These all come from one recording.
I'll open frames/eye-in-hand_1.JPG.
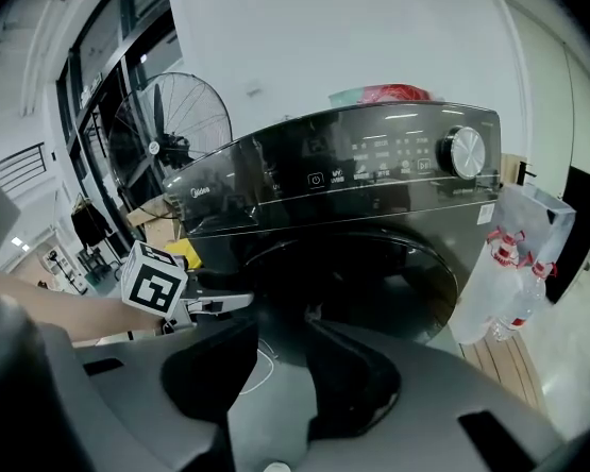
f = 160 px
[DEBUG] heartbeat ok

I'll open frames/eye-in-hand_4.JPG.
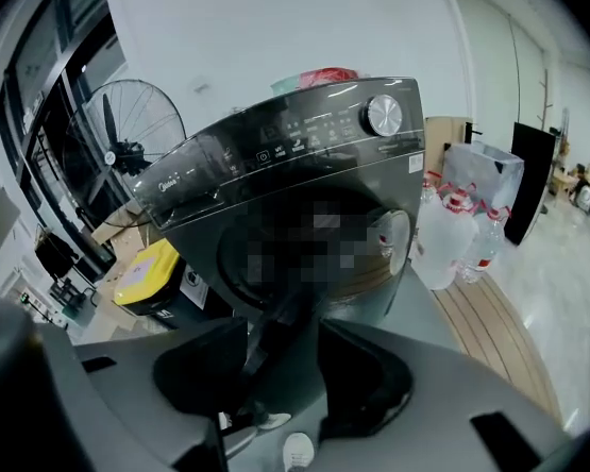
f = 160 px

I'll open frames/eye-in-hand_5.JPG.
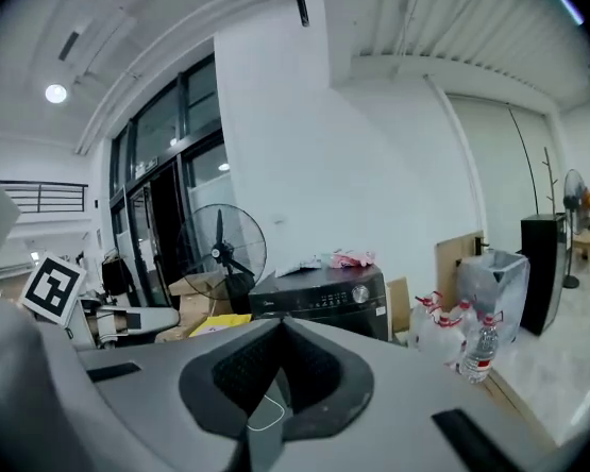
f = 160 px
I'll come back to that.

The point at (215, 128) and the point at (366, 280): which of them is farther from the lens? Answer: point at (215, 128)
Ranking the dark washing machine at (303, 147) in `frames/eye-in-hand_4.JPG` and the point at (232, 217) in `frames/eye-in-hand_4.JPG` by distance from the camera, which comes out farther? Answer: point at (232, 217) in `frames/eye-in-hand_4.JPG`
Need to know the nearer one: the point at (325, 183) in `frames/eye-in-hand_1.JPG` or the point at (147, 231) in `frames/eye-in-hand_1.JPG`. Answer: point at (325, 183) in `frames/eye-in-hand_1.JPG`
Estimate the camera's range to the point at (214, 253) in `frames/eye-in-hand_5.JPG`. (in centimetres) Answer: 109.6
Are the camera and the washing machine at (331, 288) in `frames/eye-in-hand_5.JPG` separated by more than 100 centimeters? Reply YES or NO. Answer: NO
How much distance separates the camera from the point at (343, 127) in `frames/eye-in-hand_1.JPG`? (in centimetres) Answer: 15.5
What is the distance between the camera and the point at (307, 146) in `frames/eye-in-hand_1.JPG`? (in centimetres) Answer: 17.1
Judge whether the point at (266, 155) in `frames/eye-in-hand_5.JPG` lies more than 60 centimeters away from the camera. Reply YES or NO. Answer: YES
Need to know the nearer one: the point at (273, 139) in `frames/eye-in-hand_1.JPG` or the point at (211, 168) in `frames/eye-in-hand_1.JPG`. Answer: point at (273, 139) in `frames/eye-in-hand_1.JPG`
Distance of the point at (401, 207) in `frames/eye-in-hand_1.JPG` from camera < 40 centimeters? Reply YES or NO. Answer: YES
